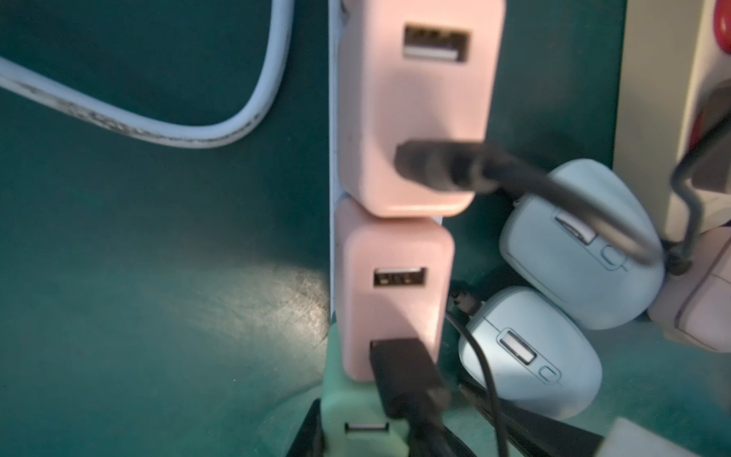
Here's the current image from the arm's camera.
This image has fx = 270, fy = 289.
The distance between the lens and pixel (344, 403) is 2.6 inches.
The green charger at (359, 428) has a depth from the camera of 2.7 inches.
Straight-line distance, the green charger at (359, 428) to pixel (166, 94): 4.9 inches.
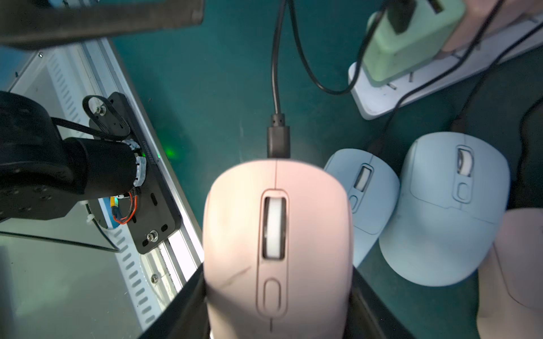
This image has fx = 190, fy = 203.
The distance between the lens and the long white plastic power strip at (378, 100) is 6.3 inches.
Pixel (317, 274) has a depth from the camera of 2.8 inches.
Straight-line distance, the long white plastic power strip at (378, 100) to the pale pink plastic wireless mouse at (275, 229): 5.6 inches.
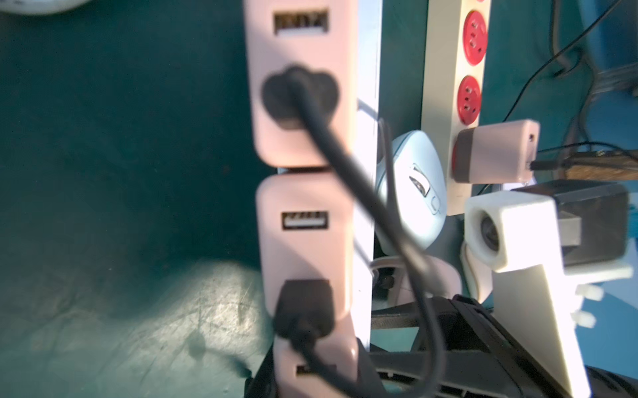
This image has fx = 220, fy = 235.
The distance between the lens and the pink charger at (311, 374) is 2.6 inches.
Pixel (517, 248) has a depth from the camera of 3.6 inches.
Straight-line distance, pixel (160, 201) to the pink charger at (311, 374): 3.9 inches.
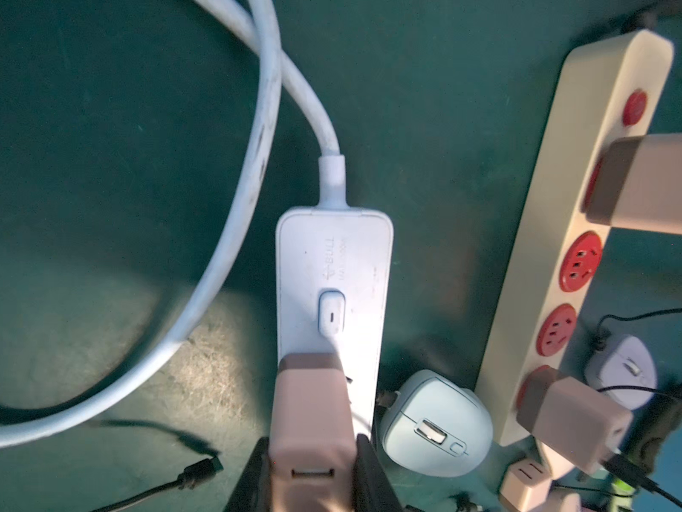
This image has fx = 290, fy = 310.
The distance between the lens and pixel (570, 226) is 7.0 inches.
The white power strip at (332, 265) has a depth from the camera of 4.0 inches.
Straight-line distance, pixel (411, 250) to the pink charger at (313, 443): 4.6 inches.
